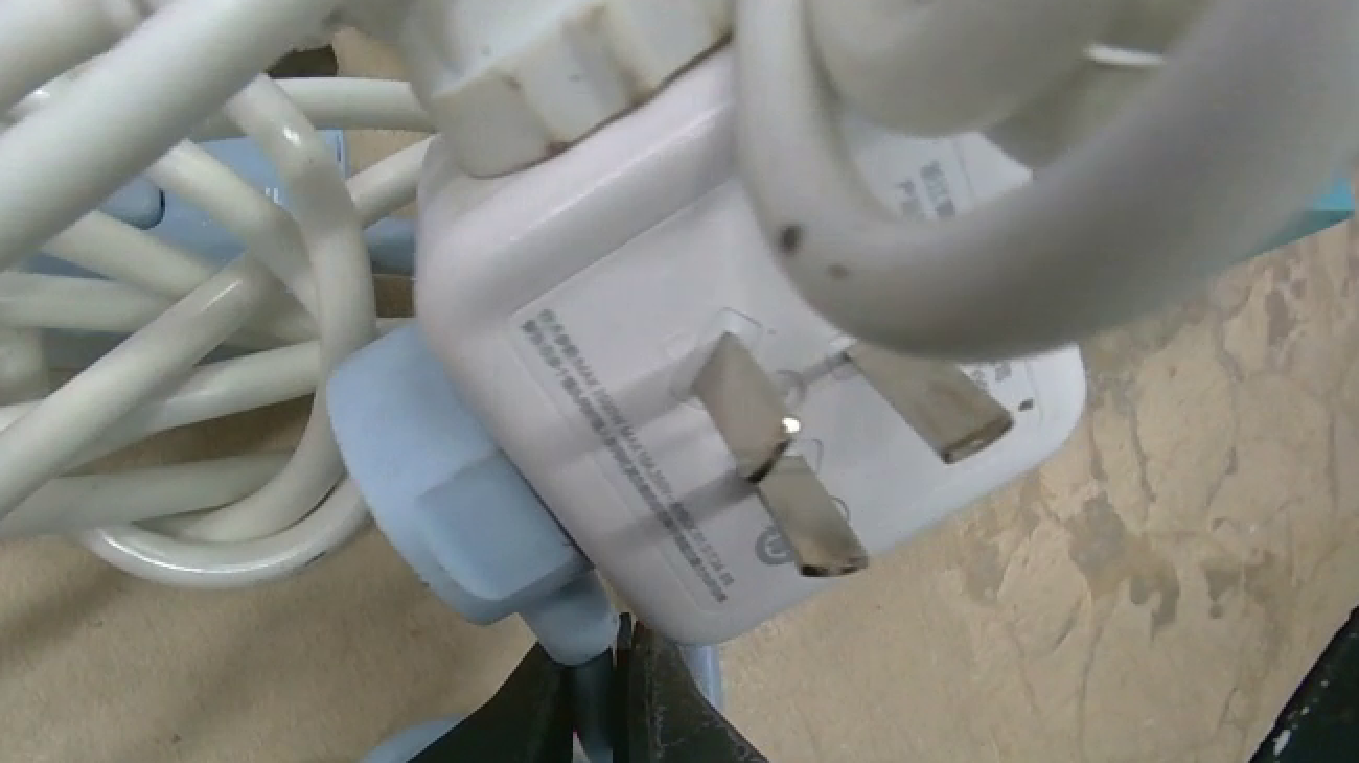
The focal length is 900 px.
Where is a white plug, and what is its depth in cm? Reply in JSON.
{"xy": [720, 483], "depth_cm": 9.4}
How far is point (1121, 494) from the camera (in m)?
0.262
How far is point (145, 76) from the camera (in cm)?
7.0
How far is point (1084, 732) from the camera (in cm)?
24.3
